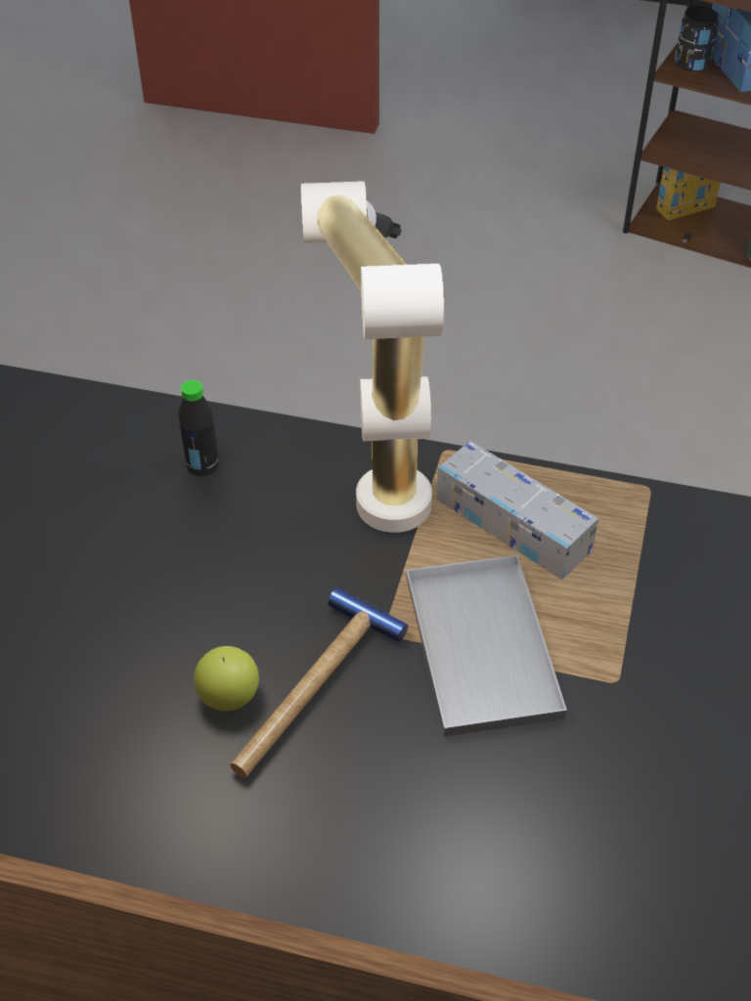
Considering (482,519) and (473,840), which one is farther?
(482,519)

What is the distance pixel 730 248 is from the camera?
348.8 cm

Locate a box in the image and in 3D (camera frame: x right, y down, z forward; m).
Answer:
[516, 509], at (0.194, 0.013, 1.790)

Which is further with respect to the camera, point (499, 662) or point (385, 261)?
point (499, 662)

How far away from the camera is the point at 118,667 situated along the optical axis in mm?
1699

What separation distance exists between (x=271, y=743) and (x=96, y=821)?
22.6 cm

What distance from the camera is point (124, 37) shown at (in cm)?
429.3

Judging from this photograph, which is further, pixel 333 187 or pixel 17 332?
pixel 17 332

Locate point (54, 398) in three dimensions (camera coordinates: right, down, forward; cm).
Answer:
(-50.4, -16.0, 204.9)

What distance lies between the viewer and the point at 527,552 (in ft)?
5.95

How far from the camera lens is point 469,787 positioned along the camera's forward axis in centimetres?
157.7

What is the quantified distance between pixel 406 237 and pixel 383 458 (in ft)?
6.17

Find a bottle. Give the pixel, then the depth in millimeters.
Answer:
(198, 430), 1864 millimeters

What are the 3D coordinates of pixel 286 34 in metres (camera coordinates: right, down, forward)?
(-0.255, -1.328, 3.724)

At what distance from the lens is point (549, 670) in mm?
1685

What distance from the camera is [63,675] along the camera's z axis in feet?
5.54

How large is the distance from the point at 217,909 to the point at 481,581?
34.77 inches

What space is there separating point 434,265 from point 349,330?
5.862 ft

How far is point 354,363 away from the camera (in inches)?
125.59
